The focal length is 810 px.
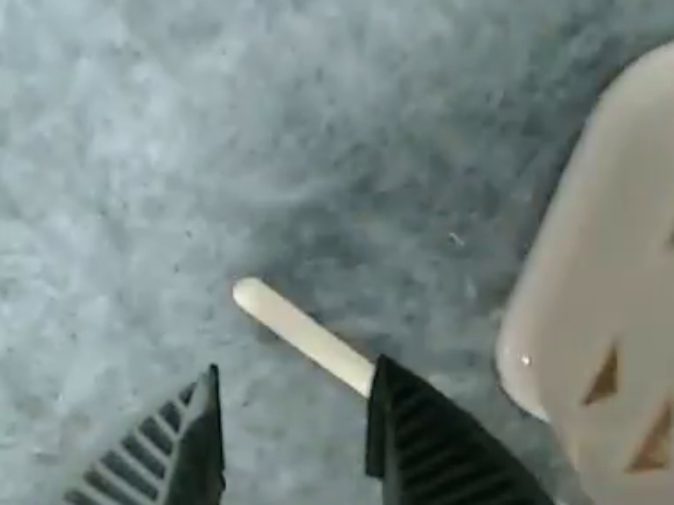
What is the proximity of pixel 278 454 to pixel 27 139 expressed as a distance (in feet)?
0.23

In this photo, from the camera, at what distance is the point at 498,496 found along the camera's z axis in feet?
0.32

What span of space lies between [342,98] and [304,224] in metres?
0.02

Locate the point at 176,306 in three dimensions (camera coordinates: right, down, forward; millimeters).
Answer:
(-27, 9, 137)

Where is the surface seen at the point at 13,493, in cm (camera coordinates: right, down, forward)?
(-6.4, 4.8, 15.7)

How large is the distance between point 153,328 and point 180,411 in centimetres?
2.8

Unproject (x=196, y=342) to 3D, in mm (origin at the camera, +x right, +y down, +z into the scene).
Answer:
(-25, 16, 140)

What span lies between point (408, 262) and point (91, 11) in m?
0.06

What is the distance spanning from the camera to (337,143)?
0.12m

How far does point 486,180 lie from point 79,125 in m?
0.06

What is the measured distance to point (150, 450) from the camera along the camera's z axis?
0.345ft

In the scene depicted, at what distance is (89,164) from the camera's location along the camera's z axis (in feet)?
0.41

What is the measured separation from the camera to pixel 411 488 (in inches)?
3.92

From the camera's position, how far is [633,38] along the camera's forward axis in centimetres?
11.8

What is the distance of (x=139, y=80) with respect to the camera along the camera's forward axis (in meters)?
0.12

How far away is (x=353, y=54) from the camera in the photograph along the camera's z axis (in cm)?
11.9

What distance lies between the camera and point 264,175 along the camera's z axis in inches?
4.99
